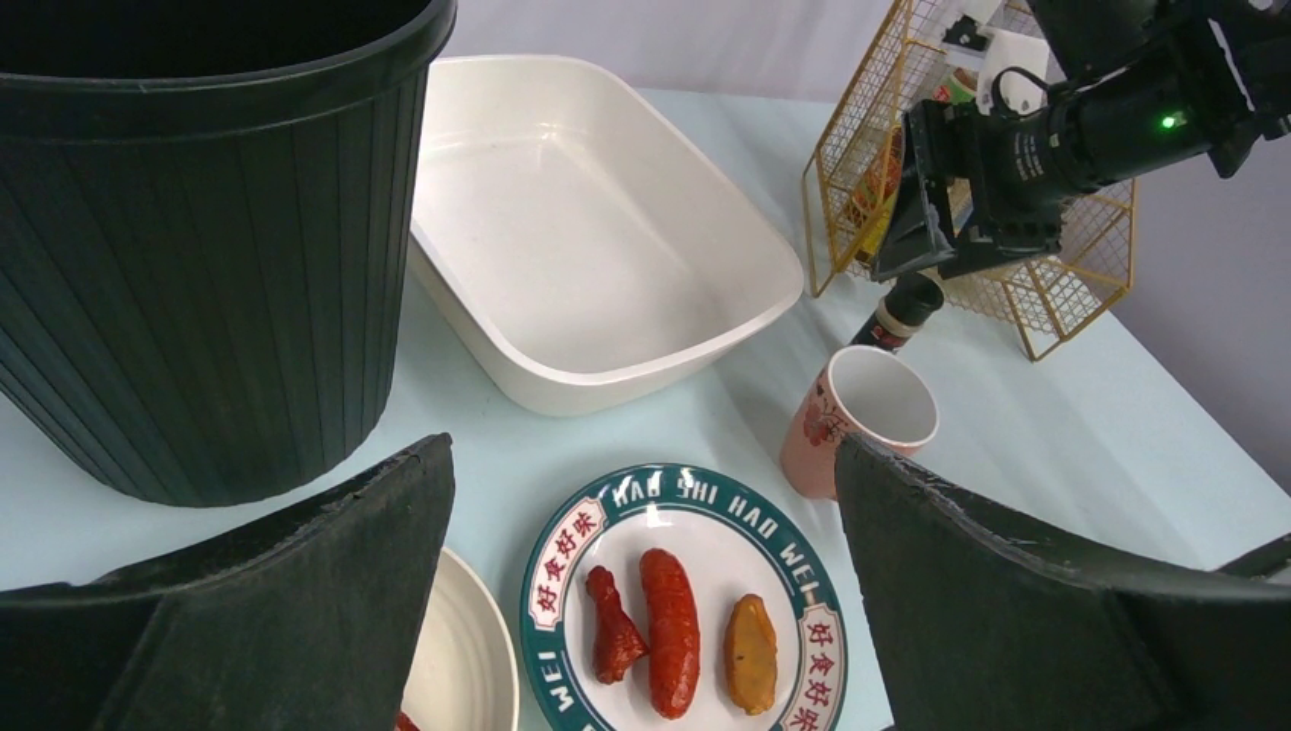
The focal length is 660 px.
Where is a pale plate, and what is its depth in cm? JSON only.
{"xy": [675, 509], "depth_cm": 43.8}
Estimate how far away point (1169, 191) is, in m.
0.760
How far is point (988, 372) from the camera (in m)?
0.649
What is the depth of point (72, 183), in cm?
18.6
